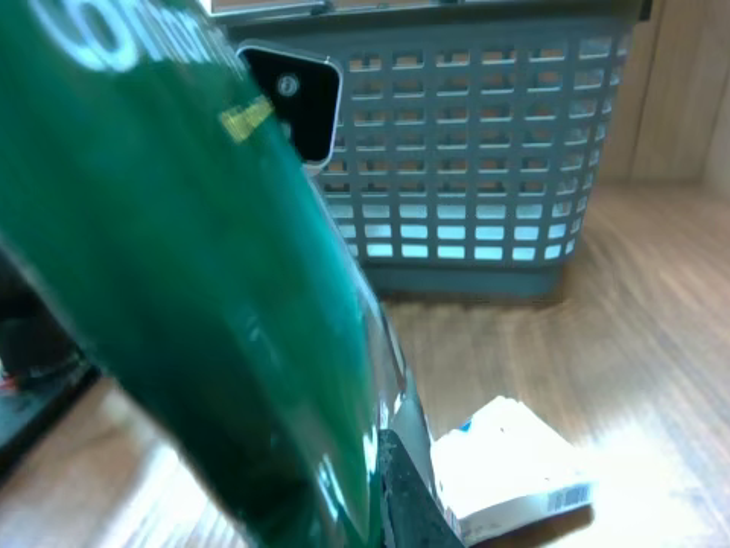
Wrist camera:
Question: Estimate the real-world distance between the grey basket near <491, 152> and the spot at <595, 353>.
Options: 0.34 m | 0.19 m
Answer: 0.19 m

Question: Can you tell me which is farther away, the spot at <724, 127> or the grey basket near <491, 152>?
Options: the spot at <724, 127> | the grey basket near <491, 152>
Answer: the spot at <724, 127>

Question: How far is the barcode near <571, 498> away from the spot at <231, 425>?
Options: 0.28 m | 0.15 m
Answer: 0.28 m

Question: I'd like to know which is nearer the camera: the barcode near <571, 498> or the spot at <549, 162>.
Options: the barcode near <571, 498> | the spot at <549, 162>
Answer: the barcode near <571, 498>

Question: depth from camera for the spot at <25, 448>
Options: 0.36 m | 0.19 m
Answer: 0.36 m

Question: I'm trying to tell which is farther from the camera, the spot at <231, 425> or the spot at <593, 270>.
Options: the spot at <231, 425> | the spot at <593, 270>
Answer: the spot at <593, 270>

